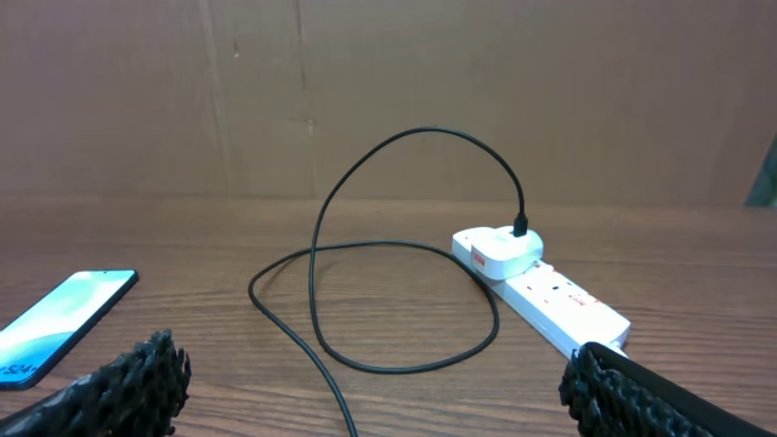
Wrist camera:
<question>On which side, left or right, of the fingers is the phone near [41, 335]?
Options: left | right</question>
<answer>left</answer>
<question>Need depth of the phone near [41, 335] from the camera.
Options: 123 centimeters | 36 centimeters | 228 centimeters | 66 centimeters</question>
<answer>36 centimeters</answer>
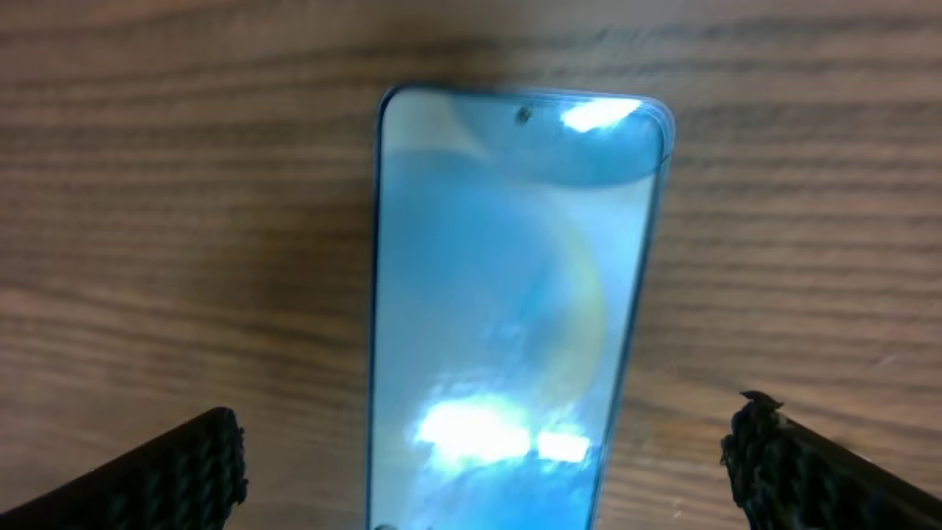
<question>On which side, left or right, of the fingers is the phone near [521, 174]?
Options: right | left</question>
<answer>right</answer>
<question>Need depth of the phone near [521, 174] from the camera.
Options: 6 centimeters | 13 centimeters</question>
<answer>13 centimeters</answer>
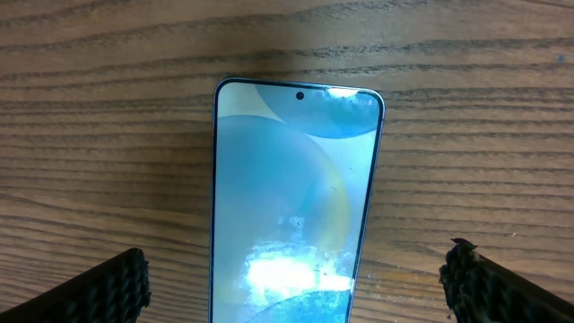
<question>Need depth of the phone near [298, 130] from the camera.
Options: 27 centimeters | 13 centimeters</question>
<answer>13 centimeters</answer>
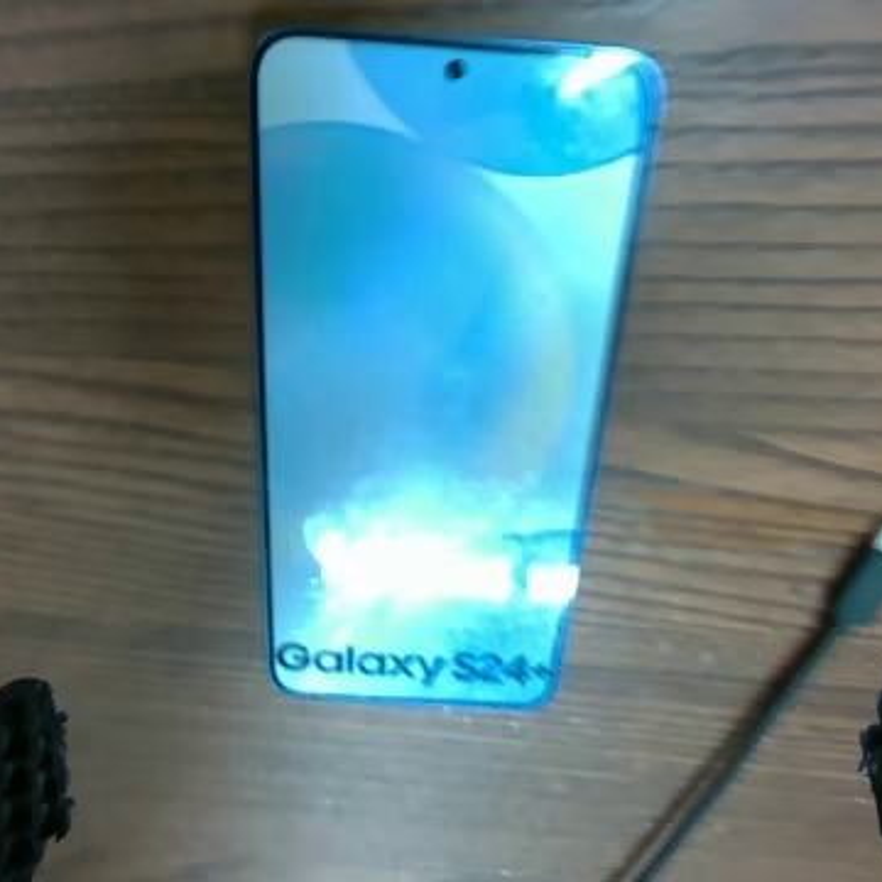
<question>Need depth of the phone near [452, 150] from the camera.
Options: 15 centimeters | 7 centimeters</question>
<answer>15 centimeters</answer>
